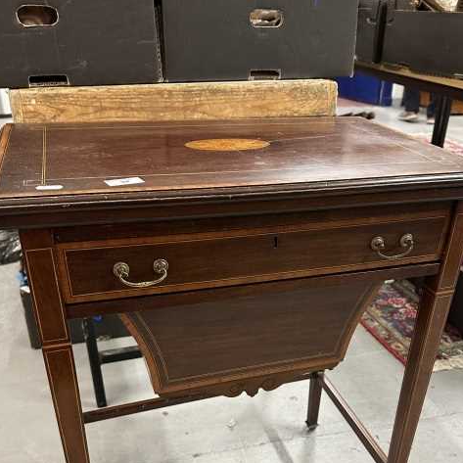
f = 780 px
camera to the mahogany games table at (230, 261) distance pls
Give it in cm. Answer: 97.5 cm.
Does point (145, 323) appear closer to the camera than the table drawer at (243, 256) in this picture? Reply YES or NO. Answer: NO.
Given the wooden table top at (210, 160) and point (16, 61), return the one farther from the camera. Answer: Point (16, 61) is farther.
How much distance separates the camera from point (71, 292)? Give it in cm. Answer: I'd say 92.1 cm.
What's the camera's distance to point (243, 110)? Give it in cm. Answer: I'd say 131.8 cm.
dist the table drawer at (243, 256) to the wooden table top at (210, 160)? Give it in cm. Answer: I'd say 13.8 cm.
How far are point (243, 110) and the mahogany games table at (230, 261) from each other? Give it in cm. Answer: I get 45.0 cm.
